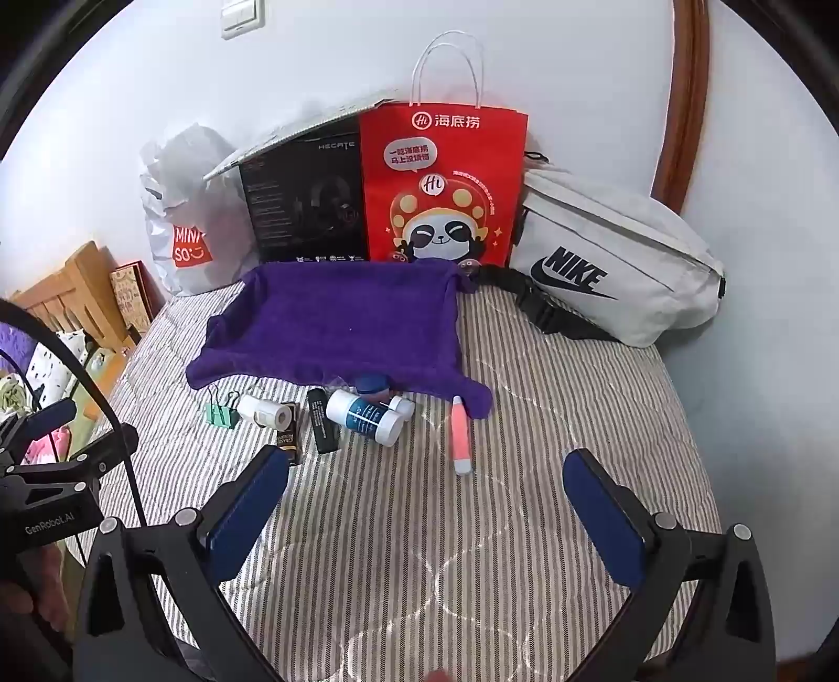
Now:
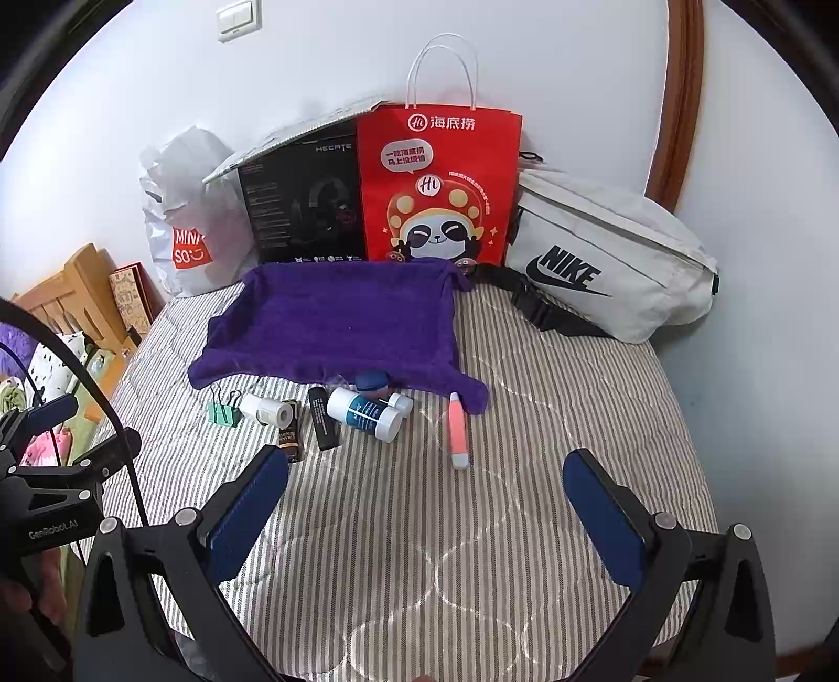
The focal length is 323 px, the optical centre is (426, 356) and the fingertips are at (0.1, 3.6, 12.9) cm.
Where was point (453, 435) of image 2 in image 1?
[455, 440]
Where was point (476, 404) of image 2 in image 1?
[479, 408]
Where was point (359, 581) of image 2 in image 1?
[357, 589]
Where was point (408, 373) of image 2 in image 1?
[410, 376]
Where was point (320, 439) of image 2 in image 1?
[319, 442]
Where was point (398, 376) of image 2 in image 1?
[399, 379]
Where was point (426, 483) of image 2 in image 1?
[427, 490]
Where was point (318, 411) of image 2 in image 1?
[317, 413]
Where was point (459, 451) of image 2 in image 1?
[461, 456]
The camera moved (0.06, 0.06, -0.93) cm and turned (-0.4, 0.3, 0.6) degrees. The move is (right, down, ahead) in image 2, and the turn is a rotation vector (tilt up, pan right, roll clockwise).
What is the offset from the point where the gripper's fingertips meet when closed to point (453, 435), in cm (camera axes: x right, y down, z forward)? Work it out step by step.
Same point in image 1: (455, 440)
Lens distortion: small
Corrected for the turn = (455, 440) rotated by (0.4, -0.3, -0.6) degrees = (454, 437)
Shift in y = 437 - 435 = 2 px, too small to triangulate
Depth by eye ≈ 32.6 cm
Right of the camera = (x - centre x) × depth / focal length = (453 - 426) × 32.6 / 323 = 2.7 cm
Down from the camera = (y - centre y) × depth / focal length = (435 - 356) × 32.6 / 323 = 8.0 cm
From the fingertips = (right, down, depth) - fingertips = (2.7, 8.0, 32.6) - (0.1, 3.6, 12.9) = (2.6, 4.4, 19.7) cm
Is that point where the fingertips would close? no
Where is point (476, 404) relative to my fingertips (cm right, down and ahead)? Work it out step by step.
Same point in image 1: (479, 408)
Lens distortion: small
Corrected for the turn = (479, 408) rotated by (0.4, -0.3, -0.6) degrees = (478, 405)
Shift in x = 478 - 476 = 2 px, too small to triangulate
Depth by eye ≈ 35.0 cm
Right of the camera = (x - centre x) × depth / focal length = (476 - 426) × 35.0 / 323 = 5.4 cm
Down from the camera = (y - centre y) × depth / focal length = (404 - 356) × 35.0 / 323 = 5.2 cm
From the fingertips = (right, down, depth) - fingertips = (5.4, 5.2, 35.0) - (0.1, 3.6, 12.9) = (5.3, 1.6, 22.1) cm
Is that point where the fingertips would close? no
